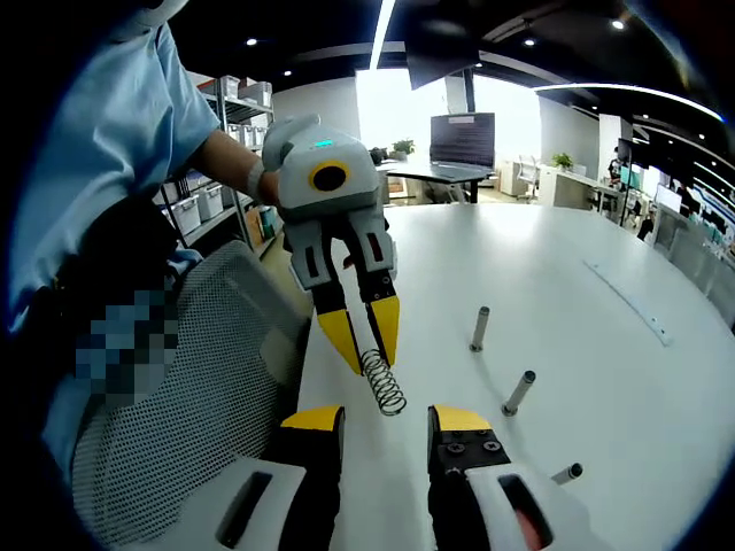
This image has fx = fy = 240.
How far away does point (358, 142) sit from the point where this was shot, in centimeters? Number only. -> 13.7
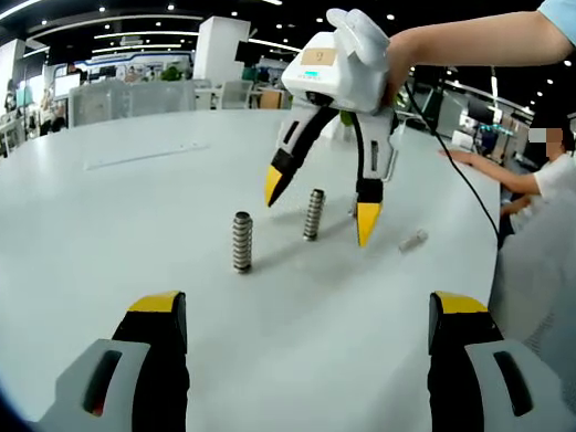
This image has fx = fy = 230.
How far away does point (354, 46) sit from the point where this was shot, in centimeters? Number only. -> 11.8
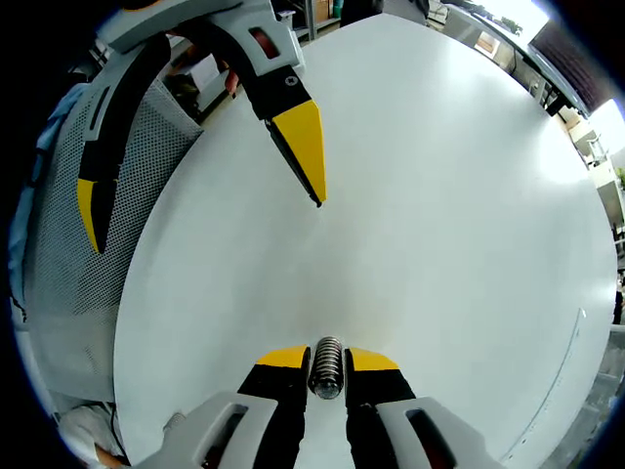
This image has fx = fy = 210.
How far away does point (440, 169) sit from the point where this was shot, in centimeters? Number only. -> 14.7
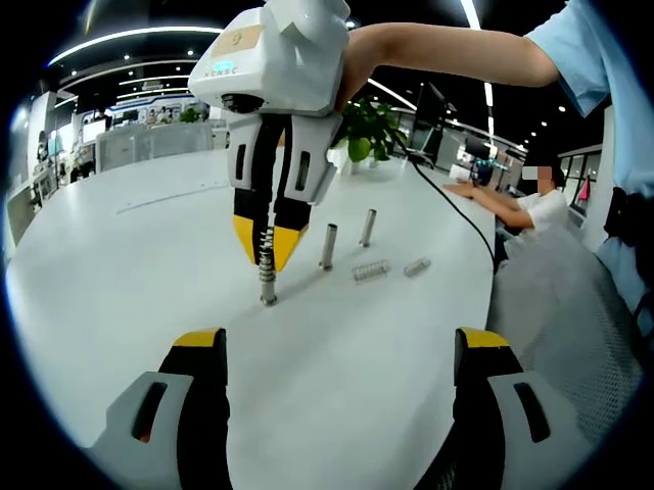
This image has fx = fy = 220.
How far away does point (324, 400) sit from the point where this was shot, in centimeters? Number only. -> 12.3
